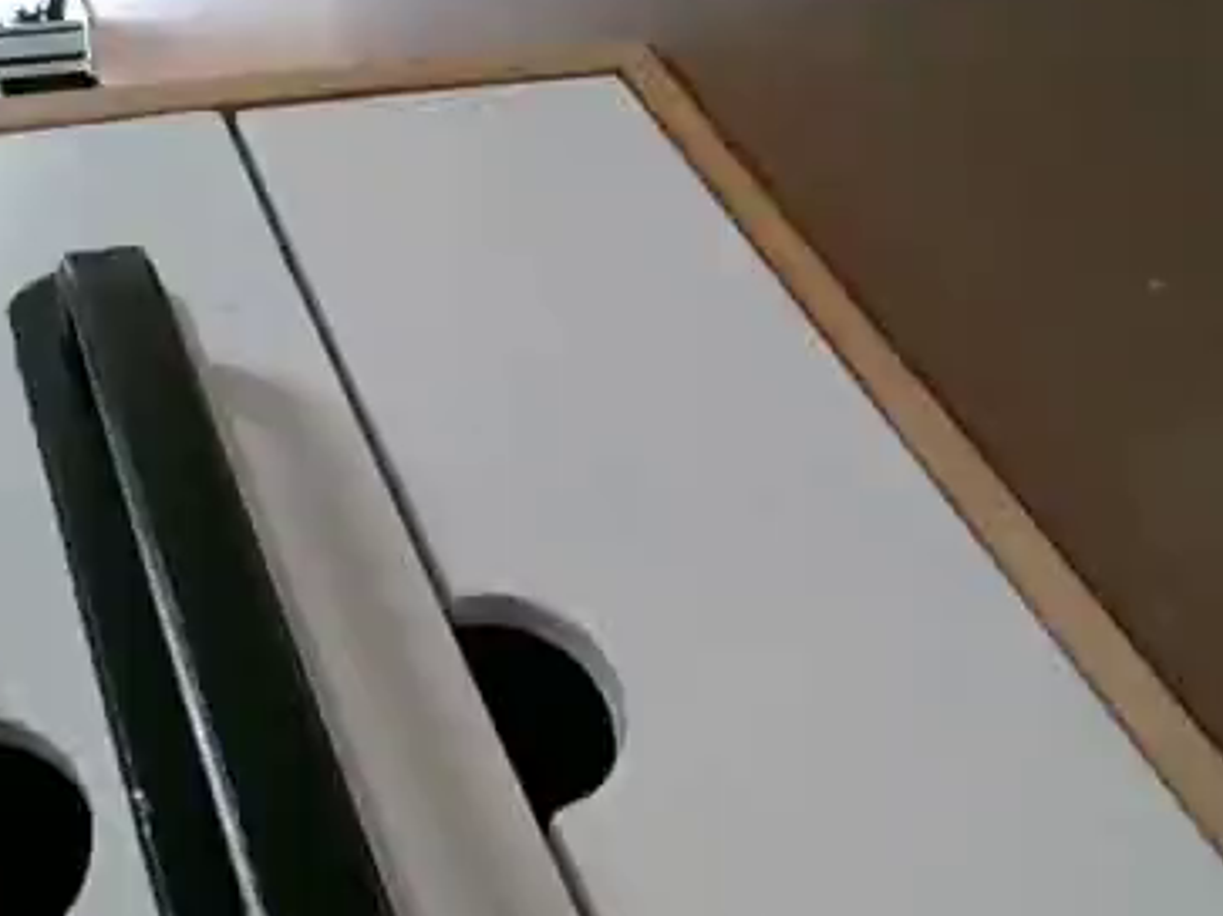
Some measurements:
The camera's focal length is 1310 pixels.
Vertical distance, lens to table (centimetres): 17.9
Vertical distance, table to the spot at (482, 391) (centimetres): 8.9
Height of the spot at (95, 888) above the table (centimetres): 17.6
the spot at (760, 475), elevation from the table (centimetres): 4.6
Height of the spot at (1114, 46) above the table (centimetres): 0.0
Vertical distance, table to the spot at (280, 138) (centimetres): 10.4
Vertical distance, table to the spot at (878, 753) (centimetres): 5.7
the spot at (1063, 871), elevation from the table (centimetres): 4.0
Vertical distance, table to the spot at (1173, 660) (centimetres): 0.0
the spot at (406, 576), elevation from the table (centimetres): 11.7
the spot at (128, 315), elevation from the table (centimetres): 15.3
